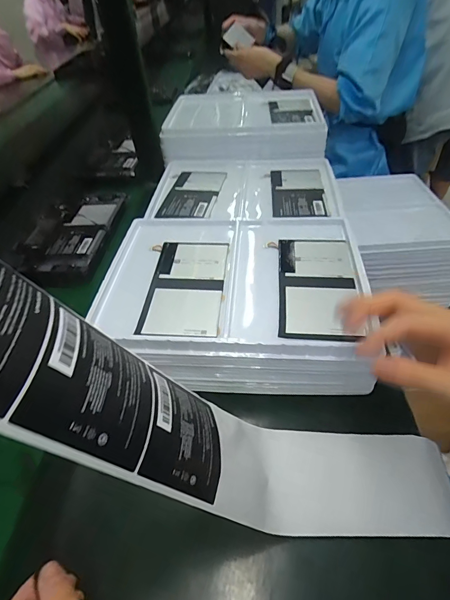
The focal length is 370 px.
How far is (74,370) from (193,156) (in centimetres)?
62.4

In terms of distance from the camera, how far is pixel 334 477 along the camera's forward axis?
344mm

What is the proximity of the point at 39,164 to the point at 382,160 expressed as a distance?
1.001 m

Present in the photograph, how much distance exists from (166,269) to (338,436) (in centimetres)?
27.8

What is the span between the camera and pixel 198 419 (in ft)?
0.911

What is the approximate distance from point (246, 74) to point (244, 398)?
3.082 feet

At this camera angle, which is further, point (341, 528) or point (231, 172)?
point (231, 172)

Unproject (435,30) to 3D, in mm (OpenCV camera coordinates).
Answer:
(676, -866, 1173)

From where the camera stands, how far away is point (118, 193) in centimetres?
75.7

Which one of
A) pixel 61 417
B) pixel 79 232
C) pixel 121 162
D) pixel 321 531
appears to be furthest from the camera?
pixel 121 162

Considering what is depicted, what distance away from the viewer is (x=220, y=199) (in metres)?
0.631

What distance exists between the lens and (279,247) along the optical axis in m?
0.496

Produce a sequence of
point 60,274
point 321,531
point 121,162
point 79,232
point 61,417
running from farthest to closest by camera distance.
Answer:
point 121,162 → point 79,232 → point 60,274 → point 321,531 → point 61,417

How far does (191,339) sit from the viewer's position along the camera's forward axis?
38.6cm

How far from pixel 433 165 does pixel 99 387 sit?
5.542 ft

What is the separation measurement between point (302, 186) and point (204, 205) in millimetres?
179

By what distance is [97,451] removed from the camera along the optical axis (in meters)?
0.195

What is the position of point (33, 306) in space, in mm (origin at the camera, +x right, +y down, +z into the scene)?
(-98, 4, 190)

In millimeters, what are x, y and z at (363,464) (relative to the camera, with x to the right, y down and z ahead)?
(132, 158, 353)

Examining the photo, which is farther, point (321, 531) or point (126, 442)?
point (321, 531)

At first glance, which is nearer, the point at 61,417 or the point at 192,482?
the point at 61,417

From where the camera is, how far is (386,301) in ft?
1.005

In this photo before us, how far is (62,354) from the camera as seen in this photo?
190 millimetres
